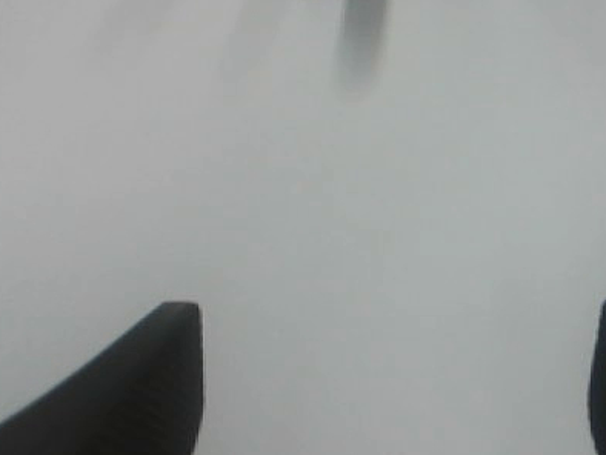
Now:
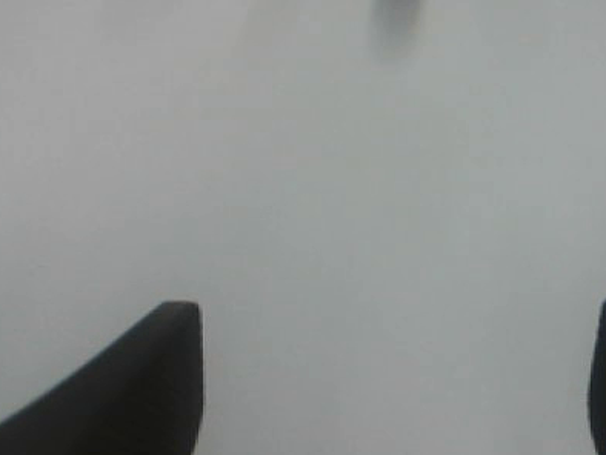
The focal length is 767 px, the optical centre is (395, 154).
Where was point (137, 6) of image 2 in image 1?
[118, 45]
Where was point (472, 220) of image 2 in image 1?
[430, 239]
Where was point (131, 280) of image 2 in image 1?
[114, 298]
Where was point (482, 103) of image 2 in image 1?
[439, 133]
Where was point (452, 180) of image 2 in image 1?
[412, 203]
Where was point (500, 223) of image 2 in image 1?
[455, 242]
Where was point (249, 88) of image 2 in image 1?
[224, 120]
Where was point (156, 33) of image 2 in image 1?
[136, 70]
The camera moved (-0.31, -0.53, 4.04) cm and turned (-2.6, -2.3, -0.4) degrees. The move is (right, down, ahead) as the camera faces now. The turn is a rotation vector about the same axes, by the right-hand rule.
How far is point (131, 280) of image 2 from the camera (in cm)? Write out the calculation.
Same point in image 1: (114, 298)
Lens distortion: small
With the camera's turn undone = (114, 298) rotated by (2.6, 2.3, 0.4) degrees = (149, 259)
Disparity in y = 259 - 280 = -21 px
Pixels from centre = 259 - 154 = 105 px
Depth = (focal length * move down - pixels from centre * move ahead) / disparity = (767 * (-0.53) - 105 * 4.04) / (-21) = (-406.51 - 424.2) / (-21) = -830.71 / (-21) = 39.6 cm
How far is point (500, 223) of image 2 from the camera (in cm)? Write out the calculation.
Same point in image 1: (455, 242)
Lens distortion: small
With the camera's turn undone = (455, 242) rotated by (2.6, 2.3, 0.4) degrees = (485, 208)
Disparity in x = 485 - 500 = -15 px
Pixels from centre = 485 - 395 = 90 px
Depth = (focal length * move right - pixels from centre * move ahead) / disparity = (767 * (-0.31) - 90 * 4.04) / (-15) = (-237.77 - 363.6) / (-15) = -601.37 / (-15) = 40.1 cm
